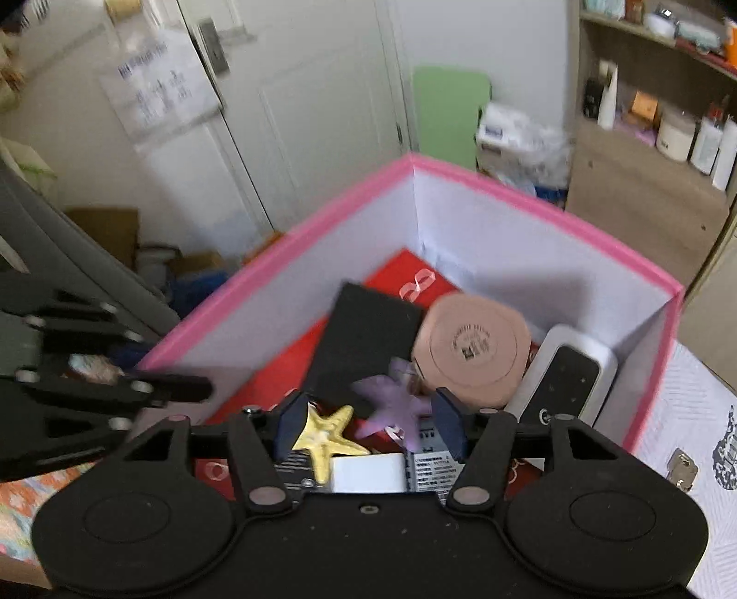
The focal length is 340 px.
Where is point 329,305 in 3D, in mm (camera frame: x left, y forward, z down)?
(29, 255, 4)

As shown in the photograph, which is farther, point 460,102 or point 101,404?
point 460,102

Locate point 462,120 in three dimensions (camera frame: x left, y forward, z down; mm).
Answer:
(-393, 1272, -763)

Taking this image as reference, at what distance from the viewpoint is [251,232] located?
4.080 ft

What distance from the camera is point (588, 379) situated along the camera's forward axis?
19.3cm

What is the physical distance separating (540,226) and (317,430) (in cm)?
18.6

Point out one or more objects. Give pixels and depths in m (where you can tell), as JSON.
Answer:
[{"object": "purple star clip", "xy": [393, 408], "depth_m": 0.199}, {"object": "key", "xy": [682, 466]}]

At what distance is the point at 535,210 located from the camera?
0.19m

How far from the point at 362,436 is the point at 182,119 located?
105.6cm

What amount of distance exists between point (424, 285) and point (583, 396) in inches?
5.71

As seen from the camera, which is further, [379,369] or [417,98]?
[417,98]

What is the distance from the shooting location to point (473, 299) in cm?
22.6

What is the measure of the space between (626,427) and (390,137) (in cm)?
161.5

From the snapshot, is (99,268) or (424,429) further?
(99,268)

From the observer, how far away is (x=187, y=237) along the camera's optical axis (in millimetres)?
1061

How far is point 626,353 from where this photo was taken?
0.622 ft

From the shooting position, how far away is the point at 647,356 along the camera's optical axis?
0.15 meters

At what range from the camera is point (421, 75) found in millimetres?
1270
